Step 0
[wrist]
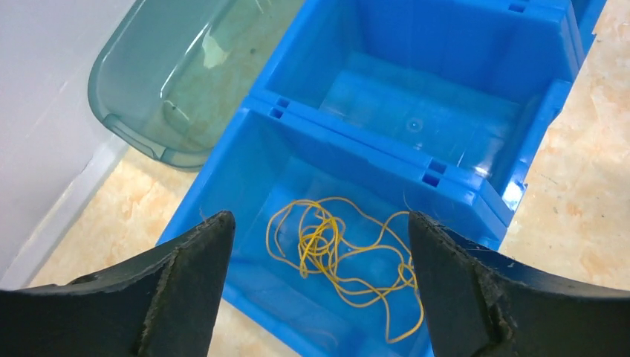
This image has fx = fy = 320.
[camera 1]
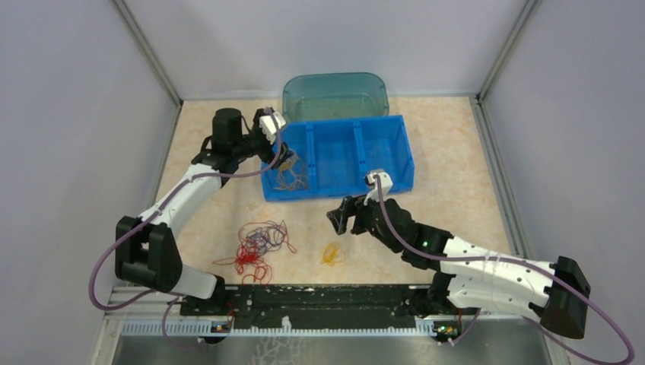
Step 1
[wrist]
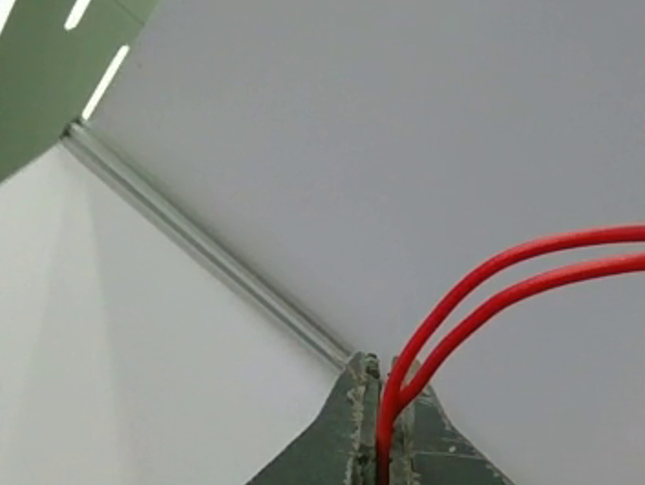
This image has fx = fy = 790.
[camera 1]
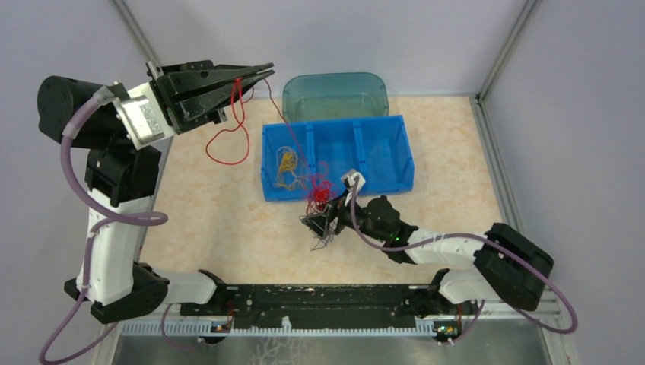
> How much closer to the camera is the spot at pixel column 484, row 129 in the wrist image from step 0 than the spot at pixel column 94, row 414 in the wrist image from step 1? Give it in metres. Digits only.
0.504
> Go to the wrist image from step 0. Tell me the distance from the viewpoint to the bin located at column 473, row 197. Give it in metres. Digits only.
0.213
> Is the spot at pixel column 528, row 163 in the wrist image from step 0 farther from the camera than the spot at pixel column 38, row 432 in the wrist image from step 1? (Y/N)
N
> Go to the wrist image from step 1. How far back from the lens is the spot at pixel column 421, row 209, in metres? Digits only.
0.909
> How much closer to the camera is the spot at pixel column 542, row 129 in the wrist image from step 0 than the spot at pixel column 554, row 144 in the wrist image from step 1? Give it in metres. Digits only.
0.542
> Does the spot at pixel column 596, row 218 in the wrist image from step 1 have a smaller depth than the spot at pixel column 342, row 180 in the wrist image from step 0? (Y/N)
N
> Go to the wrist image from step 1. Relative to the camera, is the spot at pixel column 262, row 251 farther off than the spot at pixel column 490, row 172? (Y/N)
Y
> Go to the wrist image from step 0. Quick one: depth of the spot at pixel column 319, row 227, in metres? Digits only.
0.321
